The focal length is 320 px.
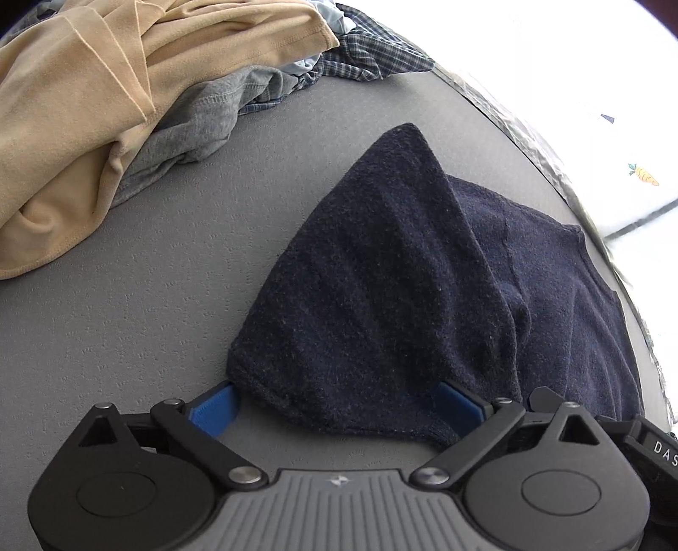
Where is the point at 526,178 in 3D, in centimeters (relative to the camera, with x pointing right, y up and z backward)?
(27.2, 18.9, -36.9)

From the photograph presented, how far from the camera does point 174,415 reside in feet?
0.277

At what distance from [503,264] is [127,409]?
295mm

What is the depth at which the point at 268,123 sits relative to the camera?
21.2 cm

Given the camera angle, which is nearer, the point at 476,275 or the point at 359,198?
the point at 359,198

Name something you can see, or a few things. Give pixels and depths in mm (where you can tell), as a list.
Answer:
- checked shirt [373,64]: 267 mm
- tan garment [84,106]
- grey table [148,276]: 149 mm
- dark navy sweater [381,288]: 159 mm

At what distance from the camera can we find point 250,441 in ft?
0.481

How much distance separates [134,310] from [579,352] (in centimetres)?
40.9

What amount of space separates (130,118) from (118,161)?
2.9cm

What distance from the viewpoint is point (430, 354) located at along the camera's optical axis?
0.168m

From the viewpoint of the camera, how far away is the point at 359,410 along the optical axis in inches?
6.27

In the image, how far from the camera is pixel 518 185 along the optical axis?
0.348 metres

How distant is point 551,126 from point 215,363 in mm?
571

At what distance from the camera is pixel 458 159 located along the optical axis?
0.987ft

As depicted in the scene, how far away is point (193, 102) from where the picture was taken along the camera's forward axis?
0.447 ft

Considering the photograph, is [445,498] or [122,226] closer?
[445,498]

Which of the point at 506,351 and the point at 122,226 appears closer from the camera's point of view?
the point at 122,226

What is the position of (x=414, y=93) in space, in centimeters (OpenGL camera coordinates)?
(9.5, 26.8, -31.8)
